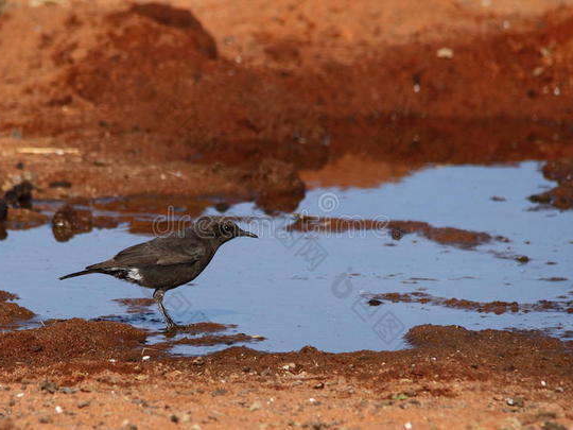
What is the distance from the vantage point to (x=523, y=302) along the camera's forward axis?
10.9 metres

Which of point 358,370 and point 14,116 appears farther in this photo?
point 14,116

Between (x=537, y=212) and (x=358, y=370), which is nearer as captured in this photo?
(x=358, y=370)

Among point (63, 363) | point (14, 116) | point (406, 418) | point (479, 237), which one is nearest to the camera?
point (406, 418)

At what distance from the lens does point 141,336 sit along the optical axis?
381 inches

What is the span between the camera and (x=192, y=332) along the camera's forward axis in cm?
991

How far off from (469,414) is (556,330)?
2.83 m

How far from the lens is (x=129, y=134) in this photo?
19.0 metres

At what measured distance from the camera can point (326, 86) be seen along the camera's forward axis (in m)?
23.3

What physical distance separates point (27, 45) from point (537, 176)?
35.1 feet

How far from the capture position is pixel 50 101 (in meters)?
20.2

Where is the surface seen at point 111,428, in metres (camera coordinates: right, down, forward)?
(-1.12, 1.37, 6.99)

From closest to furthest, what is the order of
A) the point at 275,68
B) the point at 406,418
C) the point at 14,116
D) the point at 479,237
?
the point at 406,418 < the point at 479,237 < the point at 14,116 < the point at 275,68

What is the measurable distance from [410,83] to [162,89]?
5.89 metres

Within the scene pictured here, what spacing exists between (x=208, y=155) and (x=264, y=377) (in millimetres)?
10946

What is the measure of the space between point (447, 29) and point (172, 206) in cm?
1245

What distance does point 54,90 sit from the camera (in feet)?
67.5

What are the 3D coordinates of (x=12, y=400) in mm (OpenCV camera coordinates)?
(-1912, 1294, 7597)

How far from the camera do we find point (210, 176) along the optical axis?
54.7 feet

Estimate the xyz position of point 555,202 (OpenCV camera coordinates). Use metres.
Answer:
(3.83, -0.18, 15.58)

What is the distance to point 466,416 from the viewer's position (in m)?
7.32

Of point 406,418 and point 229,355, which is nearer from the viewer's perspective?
point 406,418

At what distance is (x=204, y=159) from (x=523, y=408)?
11665mm
